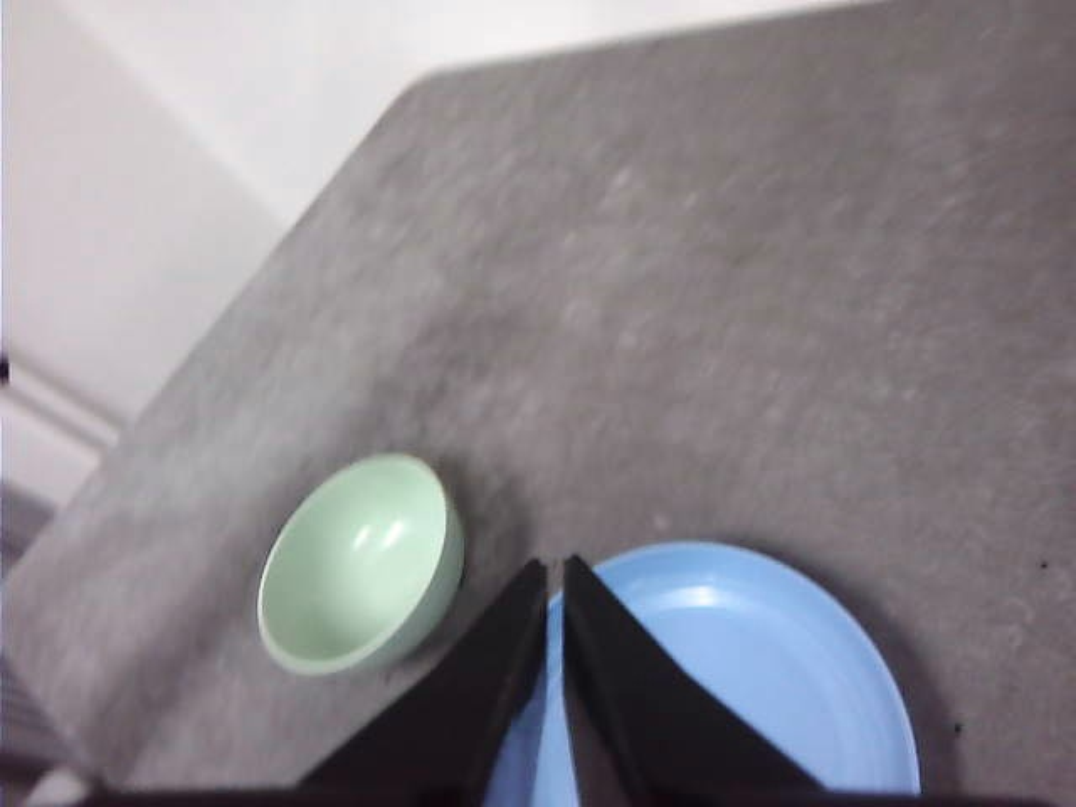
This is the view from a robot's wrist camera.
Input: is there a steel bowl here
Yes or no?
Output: no
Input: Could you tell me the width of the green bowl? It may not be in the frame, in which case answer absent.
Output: roughly 0.135 m
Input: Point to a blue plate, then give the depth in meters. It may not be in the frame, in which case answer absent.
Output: [757, 675], 0.353 m
